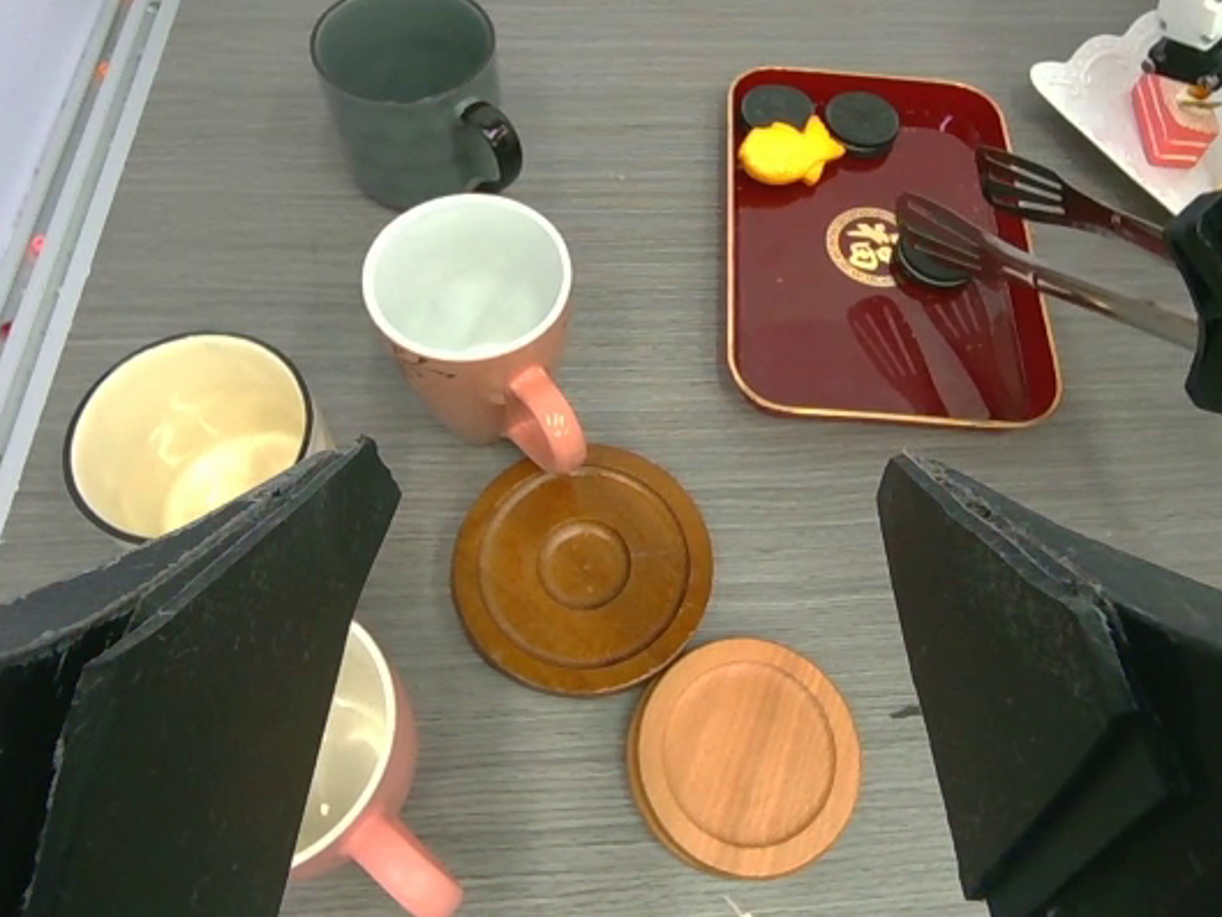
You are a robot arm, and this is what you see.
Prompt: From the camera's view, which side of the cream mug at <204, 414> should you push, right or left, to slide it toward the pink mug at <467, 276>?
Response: Left.

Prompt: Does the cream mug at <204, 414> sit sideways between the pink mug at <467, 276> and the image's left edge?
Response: Yes.

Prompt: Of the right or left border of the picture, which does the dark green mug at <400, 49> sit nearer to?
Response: Left.

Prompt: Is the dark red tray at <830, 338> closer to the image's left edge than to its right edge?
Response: No.

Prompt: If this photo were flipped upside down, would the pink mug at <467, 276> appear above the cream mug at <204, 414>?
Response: No.

